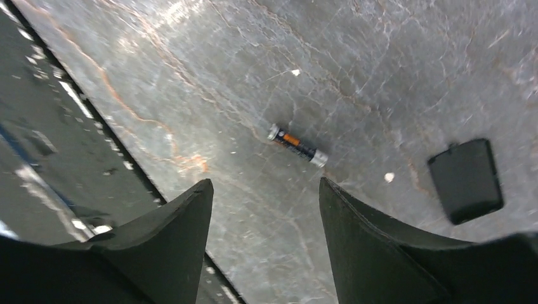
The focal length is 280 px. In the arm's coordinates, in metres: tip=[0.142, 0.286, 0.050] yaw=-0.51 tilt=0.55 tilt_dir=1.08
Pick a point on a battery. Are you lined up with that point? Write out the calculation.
Battery: at (279, 135)
Going straight down, the gripper lands at: (266, 158)
Gap right in the image ≈ 0.009 m
Gap up in the image ≈ 0.017 m
Image right, in the arm's axes = (cos(yaw), sin(yaw)) = (cos(-0.51), sin(-0.51)) = (0.873, -0.488)
Image up, in the arm's axes = (-sin(yaw), cos(yaw)) = (0.488, 0.873)
Move = gap right · image right + gap up · image up = 0.009 · (0.873, -0.488) + 0.017 · (0.488, 0.873) = (0.016, 0.010) m
New position = tip + move = (0.142, 0.286) + (0.016, 0.010) = (0.158, 0.296) m
Length of the move = √(0.016² + 0.010²) = 0.019 m
Lined up (within 0.02 m)? 0.019 < 0.02, so yes
